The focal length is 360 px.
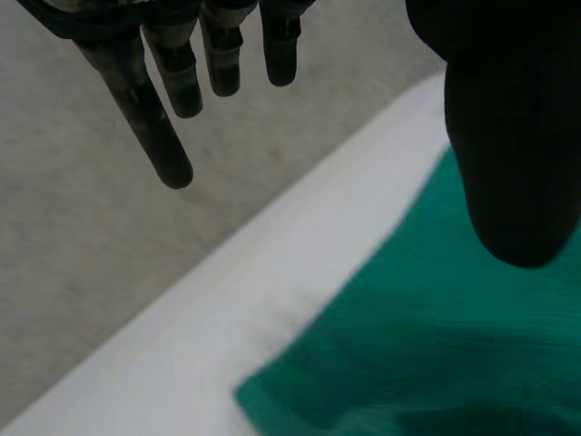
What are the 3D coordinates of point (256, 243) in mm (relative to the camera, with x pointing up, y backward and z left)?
(-37, -588, 57)

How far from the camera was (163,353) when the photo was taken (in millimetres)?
423

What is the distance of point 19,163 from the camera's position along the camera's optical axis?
20.18 inches

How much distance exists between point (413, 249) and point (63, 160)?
0.522m

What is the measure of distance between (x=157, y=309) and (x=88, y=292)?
109 millimetres

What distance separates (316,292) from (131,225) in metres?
0.382

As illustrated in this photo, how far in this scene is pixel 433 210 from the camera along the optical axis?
13.53 inches

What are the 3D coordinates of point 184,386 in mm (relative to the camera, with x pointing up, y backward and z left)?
(-155, -331, 100)

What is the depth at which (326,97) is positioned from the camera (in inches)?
30.28

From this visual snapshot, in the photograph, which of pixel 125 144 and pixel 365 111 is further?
pixel 365 111

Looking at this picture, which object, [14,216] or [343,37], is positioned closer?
[14,216]

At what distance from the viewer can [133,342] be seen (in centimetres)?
52.8

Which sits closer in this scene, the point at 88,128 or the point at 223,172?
the point at 88,128

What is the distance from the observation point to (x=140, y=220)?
1.938 feet

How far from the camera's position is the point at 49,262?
0.530m

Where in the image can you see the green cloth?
[436, 345]

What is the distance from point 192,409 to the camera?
29.3 centimetres

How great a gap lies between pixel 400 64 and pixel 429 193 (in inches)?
24.54
